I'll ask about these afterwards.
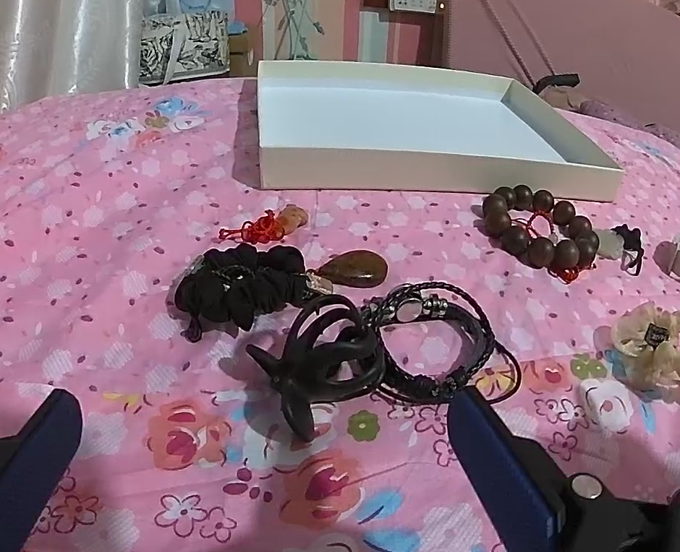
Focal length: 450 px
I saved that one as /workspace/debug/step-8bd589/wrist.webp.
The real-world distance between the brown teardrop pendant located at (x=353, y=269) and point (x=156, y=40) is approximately 79.0 cm.
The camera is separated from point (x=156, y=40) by 76.3 cm.
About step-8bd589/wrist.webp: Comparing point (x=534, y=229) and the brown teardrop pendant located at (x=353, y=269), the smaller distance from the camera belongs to the brown teardrop pendant located at (x=353, y=269).
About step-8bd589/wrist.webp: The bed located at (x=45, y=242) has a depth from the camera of 23.8 cm.
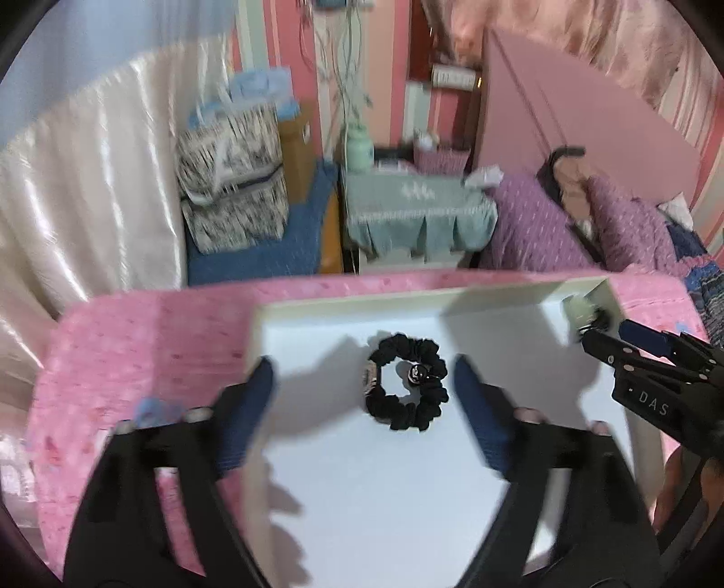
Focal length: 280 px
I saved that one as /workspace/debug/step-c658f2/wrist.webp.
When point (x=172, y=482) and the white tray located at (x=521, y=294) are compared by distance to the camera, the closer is point (x=172, y=482).
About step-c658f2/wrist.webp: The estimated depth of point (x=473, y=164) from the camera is 84.3 cm.
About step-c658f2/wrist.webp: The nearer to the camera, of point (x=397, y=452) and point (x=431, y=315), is point (x=397, y=452).
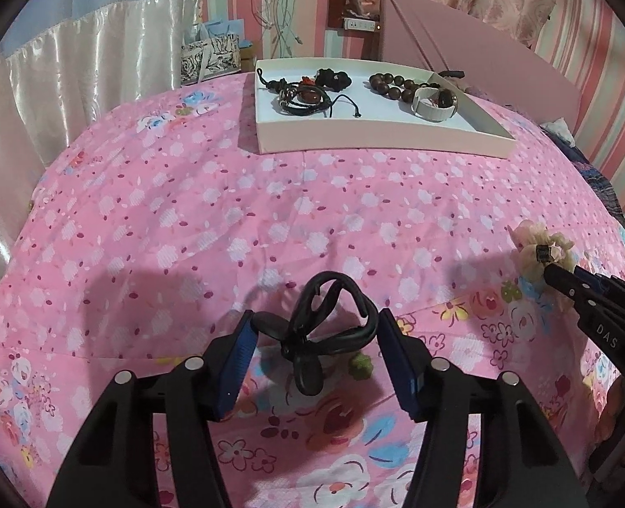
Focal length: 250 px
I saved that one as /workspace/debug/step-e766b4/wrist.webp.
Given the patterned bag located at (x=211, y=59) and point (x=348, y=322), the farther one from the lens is the patterned bag located at (x=211, y=59).
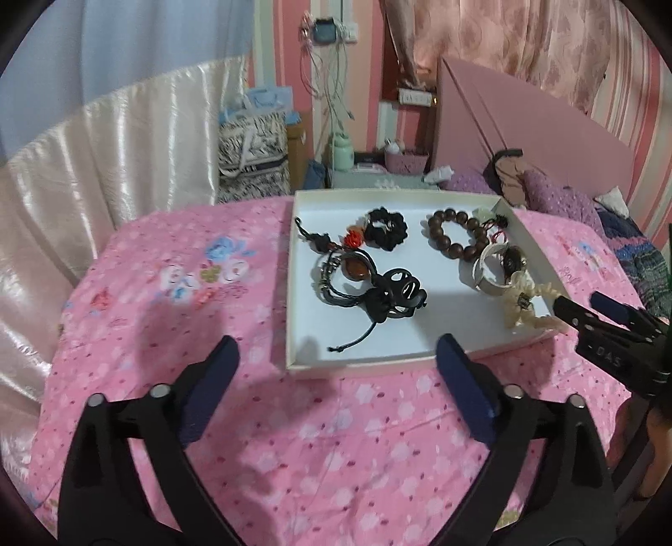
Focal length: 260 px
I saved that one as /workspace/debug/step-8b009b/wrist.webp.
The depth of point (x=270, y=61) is 79.3 cm.
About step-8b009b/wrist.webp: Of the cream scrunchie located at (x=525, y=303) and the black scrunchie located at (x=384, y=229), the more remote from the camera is the black scrunchie.
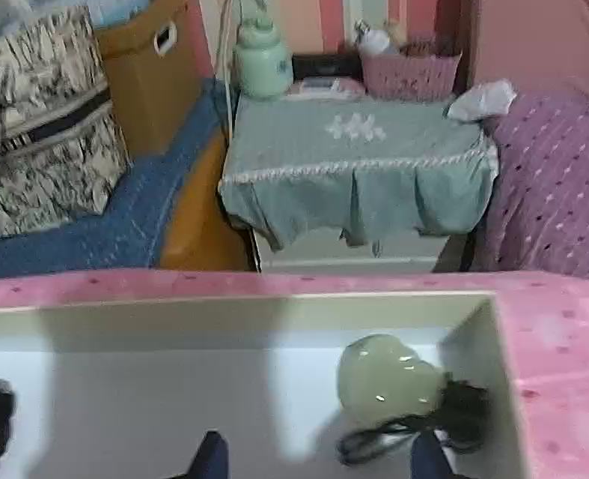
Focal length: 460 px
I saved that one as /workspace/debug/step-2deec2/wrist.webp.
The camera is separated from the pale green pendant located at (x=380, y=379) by 15.6 cm.
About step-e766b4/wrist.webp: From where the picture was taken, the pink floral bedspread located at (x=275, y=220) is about 17.7 cm away.
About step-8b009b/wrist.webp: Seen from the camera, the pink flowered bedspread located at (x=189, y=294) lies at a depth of 24.7 cm.
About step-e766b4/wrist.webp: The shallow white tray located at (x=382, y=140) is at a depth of 22.7 cm.
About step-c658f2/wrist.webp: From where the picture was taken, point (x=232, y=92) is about 64.0 cm away.
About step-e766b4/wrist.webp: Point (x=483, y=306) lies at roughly 14.4 cm from the camera.
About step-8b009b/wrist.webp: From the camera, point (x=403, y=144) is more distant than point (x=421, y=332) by 81.5 cm.
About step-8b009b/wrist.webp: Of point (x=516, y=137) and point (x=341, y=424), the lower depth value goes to point (x=341, y=424).
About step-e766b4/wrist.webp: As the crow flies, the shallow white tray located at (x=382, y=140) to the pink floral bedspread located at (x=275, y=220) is 13.9 cm.
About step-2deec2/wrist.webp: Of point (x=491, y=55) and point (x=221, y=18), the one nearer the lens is point (x=491, y=55).
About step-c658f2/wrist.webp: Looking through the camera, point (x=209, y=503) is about 4.1 cm away.
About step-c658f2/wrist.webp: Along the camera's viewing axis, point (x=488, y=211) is 77.2 cm out.
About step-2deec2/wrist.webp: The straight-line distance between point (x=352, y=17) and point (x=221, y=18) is 27.0 cm.
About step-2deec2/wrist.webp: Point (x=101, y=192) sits 67.1 cm from the camera.
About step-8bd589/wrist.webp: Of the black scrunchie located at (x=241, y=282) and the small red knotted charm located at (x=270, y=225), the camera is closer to the black scrunchie.
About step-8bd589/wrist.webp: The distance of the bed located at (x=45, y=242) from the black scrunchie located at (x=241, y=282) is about 14.1 cm.
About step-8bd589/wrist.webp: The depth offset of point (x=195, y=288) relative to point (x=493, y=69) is -98.0 cm.
